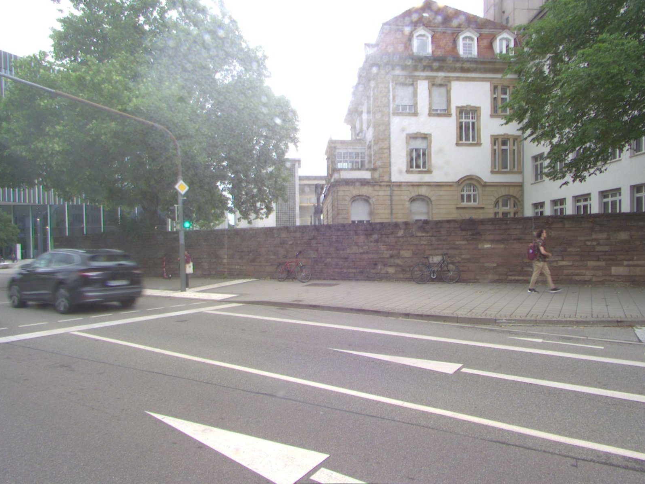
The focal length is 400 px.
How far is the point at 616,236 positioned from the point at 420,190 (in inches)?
744

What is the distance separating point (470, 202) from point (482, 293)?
23.7 m

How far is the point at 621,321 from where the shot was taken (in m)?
7.66

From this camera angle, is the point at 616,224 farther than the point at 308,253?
No

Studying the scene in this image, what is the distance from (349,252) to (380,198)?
49.9 feet

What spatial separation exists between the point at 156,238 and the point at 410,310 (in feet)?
52.8

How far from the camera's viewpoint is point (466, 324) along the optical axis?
8.30 m

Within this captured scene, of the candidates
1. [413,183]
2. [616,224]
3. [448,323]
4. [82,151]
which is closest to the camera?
[448,323]

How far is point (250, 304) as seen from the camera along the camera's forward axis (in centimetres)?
1160

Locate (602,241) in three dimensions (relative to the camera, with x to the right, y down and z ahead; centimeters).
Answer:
(907, -1, 1241)

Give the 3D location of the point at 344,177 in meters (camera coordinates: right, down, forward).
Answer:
(1.69, -4.79, 30.54)

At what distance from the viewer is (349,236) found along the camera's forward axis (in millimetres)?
16147

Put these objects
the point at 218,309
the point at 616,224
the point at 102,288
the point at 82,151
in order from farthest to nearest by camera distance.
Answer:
the point at 82,151, the point at 616,224, the point at 218,309, the point at 102,288

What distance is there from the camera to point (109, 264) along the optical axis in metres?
9.97

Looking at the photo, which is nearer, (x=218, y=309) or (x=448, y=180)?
(x=218, y=309)

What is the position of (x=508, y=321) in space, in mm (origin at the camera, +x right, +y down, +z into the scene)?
(3876, 1592, 8027)

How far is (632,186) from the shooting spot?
67.8 feet

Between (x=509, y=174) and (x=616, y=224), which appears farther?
(x=509, y=174)

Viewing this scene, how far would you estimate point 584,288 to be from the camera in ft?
38.7

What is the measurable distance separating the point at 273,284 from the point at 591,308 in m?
10.6

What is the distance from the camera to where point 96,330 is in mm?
7860

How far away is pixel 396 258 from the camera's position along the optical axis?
50.2 ft

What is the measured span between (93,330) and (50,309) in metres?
4.36
